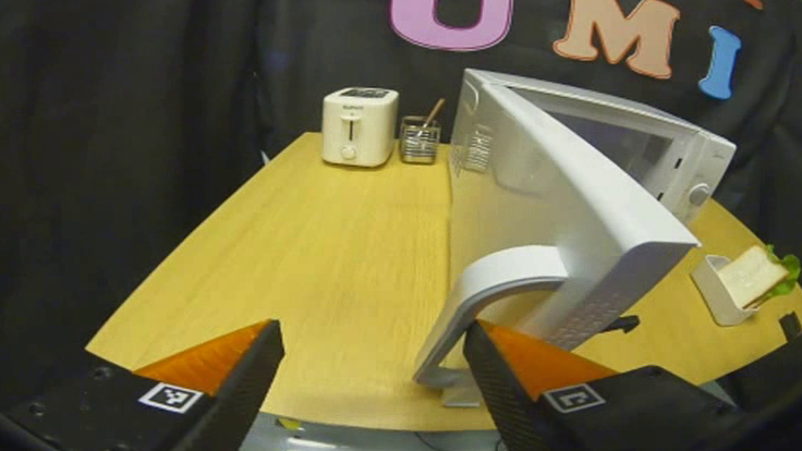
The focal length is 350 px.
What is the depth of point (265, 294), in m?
0.317
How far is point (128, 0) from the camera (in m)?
0.356
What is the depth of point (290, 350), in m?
0.259
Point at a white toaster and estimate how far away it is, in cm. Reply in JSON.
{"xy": [359, 109], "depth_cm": 57.3}
